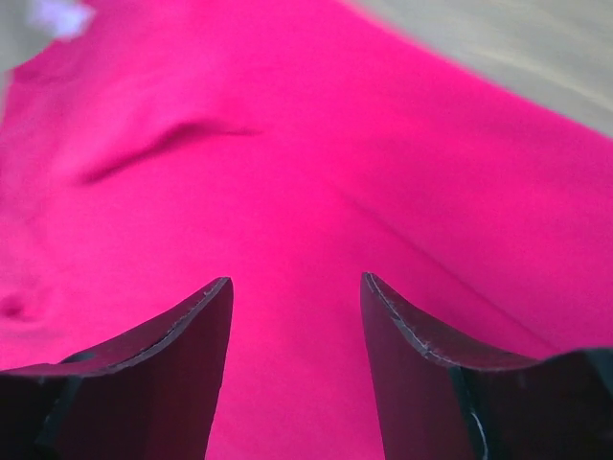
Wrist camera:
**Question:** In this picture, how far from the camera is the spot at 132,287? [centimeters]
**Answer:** 30 centimeters

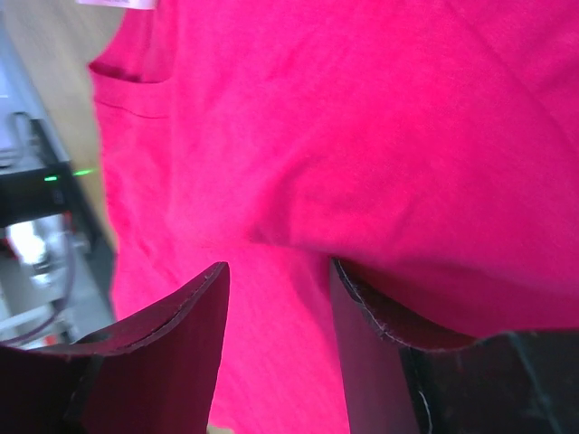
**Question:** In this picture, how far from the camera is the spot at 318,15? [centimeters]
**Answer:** 11 centimeters

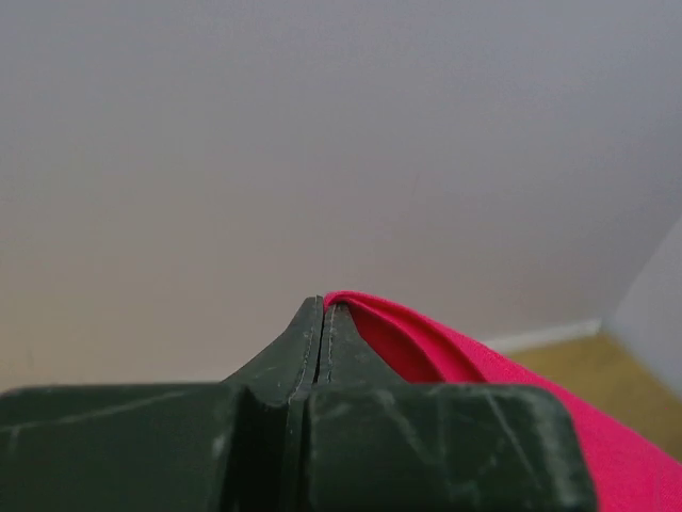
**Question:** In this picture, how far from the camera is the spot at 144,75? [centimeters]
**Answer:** 34 centimeters

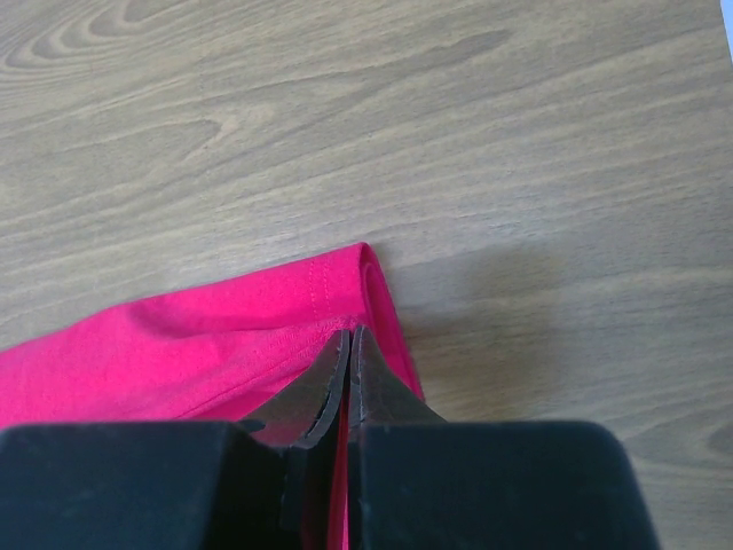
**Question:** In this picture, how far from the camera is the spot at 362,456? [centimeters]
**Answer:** 3 centimeters

